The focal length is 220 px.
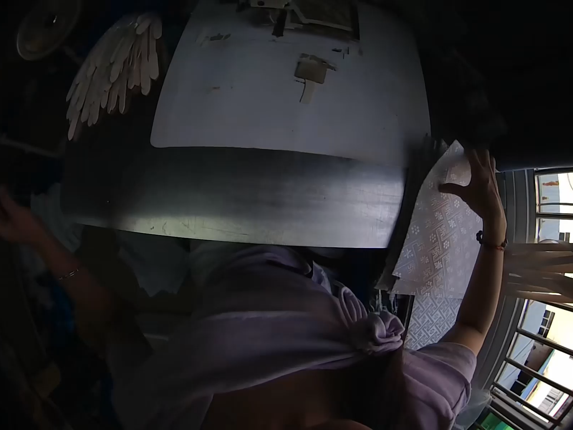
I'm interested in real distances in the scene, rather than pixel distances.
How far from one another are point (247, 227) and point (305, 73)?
0.906 feet

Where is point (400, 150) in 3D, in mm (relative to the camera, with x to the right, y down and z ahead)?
(203, -116, 347)

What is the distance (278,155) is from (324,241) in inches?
5.90

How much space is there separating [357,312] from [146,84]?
498mm

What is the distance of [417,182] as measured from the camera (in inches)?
13.74

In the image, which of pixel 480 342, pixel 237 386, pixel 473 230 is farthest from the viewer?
pixel 473 230

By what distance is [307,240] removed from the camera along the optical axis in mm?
339

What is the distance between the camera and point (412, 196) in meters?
0.35

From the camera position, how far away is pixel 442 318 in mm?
418

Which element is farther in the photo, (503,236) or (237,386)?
(503,236)

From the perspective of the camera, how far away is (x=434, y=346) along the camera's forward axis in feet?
0.72

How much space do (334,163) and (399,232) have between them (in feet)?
0.54

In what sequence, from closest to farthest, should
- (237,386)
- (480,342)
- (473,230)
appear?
(237,386)
(480,342)
(473,230)

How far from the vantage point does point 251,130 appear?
1.033 feet

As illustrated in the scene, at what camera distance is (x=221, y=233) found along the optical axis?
32.9 centimetres

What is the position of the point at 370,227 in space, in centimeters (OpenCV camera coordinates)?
(14.1, 2.1, 35.0)

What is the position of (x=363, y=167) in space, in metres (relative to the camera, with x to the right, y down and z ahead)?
(0.125, -0.077, 0.341)

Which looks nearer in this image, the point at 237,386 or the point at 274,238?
the point at 237,386

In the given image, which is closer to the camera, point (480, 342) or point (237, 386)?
point (237, 386)

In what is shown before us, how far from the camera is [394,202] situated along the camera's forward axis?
1.158 ft

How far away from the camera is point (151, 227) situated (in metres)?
0.32

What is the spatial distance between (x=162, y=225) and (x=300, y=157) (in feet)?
0.80

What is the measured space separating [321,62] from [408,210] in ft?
1.01
